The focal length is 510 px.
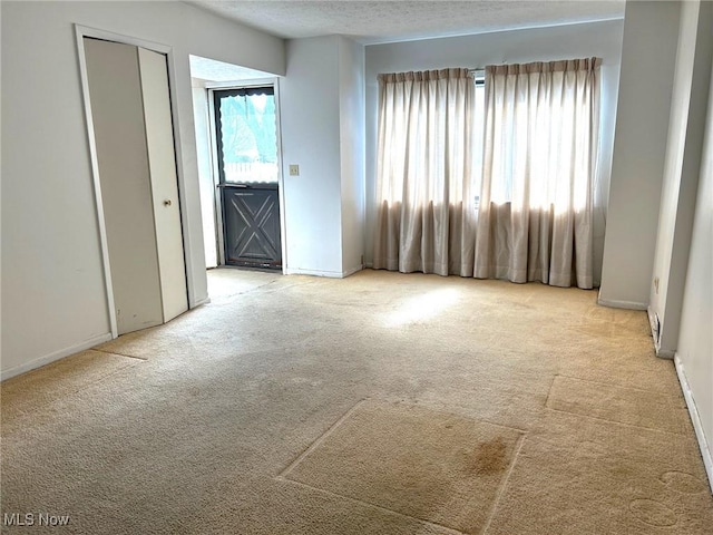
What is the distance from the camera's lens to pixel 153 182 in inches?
151

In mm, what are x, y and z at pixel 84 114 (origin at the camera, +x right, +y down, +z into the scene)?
(-1752, -985, 3289)

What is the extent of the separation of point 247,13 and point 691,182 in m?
3.57

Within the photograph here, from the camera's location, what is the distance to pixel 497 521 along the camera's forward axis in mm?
1810

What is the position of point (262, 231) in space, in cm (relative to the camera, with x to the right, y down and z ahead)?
(-112, -43, 611)

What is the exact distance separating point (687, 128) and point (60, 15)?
3.80 meters

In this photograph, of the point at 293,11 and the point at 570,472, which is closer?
the point at 570,472

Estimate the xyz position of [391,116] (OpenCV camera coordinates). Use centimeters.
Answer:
(38, -162, 550)

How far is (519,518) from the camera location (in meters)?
1.82

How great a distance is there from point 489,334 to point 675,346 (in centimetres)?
114

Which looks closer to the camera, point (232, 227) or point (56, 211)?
point (56, 211)

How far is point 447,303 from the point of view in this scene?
14.7ft

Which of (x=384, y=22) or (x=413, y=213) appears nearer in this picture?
(x=384, y=22)

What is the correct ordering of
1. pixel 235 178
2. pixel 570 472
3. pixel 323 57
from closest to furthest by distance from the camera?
1. pixel 570 472
2. pixel 323 57
3. pixel 235 178

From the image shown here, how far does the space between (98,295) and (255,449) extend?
1.91 m

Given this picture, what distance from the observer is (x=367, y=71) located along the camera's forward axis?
5664mm

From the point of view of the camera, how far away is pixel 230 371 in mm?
3092

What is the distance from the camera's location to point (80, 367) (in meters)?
3.16

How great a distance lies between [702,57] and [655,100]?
109cm

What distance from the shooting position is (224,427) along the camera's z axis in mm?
2449

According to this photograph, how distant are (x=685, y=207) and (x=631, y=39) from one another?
1.71m

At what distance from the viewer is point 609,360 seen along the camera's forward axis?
320cm

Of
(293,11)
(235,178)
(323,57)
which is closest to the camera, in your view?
(293,11)
